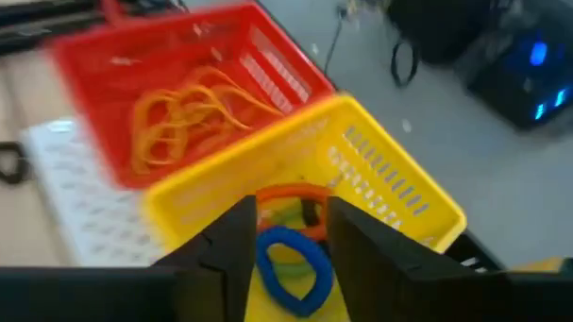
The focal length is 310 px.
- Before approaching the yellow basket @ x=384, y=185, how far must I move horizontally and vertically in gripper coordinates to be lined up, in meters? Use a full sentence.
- The alignment correction needed for the yellow basket @ x=384, y=185 in the gripper frame is 0.072 m to the right and 0.041 m down.
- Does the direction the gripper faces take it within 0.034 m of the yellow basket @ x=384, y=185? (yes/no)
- no
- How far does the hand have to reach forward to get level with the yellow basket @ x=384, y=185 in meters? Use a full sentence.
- The remaining forward travel before the fingers are even with the yellow basket @ x=384, y=185 is 0.099 m.
